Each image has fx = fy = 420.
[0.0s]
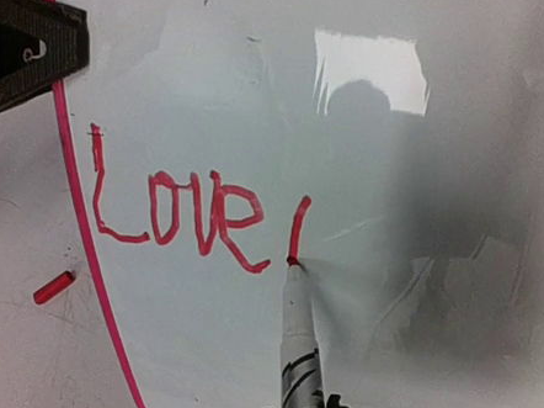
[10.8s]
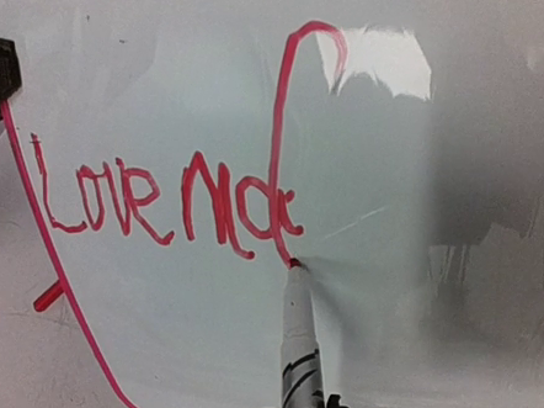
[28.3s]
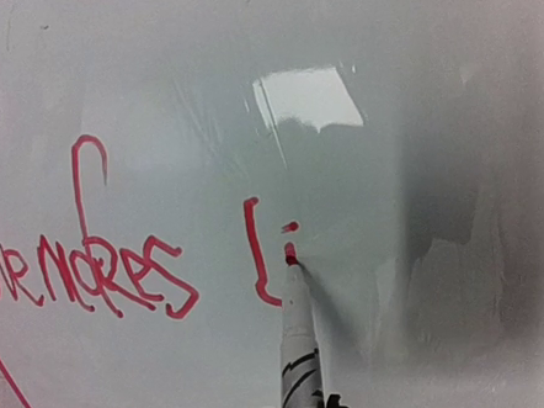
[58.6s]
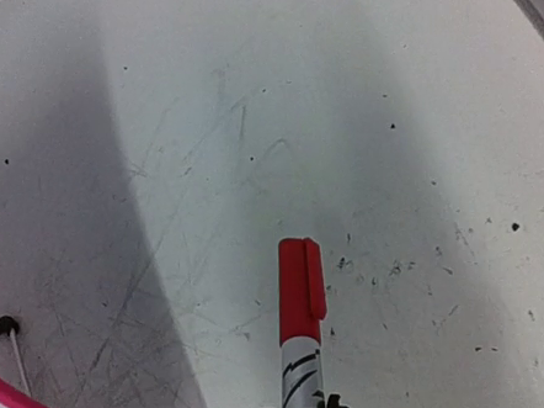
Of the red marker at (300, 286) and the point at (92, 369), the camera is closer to the red marker at (300, 286).
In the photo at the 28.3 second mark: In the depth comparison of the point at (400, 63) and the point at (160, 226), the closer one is the point at (400, 63).
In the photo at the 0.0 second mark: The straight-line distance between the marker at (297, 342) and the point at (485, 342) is 6.4cm.
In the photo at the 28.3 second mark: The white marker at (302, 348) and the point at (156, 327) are 8.3cm apart.
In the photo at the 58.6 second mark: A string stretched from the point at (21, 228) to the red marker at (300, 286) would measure 24.4cm.
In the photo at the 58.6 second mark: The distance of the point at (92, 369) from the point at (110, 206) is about 10.0cm.
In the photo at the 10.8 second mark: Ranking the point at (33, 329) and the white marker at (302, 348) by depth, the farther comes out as the point at (33, 329).
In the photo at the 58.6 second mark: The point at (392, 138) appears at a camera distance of 20.6cm.
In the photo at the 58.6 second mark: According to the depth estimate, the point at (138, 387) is 21.6cm from the camera.
